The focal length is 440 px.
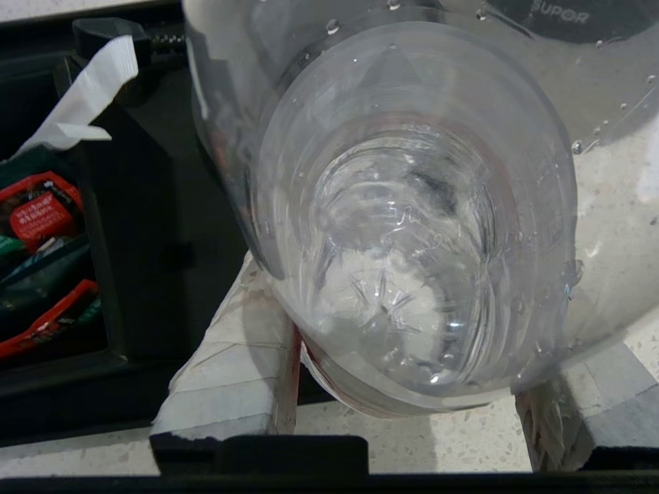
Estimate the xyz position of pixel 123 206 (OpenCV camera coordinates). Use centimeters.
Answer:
(-9.0, -1.8, 20.4)

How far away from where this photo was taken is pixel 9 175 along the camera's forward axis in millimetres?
176

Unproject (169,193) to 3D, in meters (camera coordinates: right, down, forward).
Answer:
(-0.088, -0.030, 0.254)

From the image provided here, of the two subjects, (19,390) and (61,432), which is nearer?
(19,390)

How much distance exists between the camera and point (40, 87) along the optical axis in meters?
0.19

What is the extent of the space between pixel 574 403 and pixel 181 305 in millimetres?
203

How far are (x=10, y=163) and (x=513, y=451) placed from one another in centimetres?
24.6

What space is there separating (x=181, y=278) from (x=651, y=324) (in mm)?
244

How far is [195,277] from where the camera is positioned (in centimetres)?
24.5

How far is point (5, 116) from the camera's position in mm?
196

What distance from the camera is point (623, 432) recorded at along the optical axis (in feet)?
0.23

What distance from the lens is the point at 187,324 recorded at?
239 millimetres

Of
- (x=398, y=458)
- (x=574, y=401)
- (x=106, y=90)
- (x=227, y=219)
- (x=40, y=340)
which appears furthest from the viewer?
(x=227, y=219)

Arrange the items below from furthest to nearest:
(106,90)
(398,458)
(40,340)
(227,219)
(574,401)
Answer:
(227,219)
(398,458)
(40,340)
(106,90)
(574,401)

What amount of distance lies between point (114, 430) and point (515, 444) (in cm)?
19.3

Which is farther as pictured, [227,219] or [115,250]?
[227,219]

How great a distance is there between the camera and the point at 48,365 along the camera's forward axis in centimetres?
17.9

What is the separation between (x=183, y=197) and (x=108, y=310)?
0.300 feet

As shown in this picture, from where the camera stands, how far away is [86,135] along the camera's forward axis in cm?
16.5

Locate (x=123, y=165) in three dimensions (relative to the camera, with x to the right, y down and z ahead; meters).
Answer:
(-0.094, -0.038, 0.212)

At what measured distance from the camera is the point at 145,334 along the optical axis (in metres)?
0.20

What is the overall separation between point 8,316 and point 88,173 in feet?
0.21
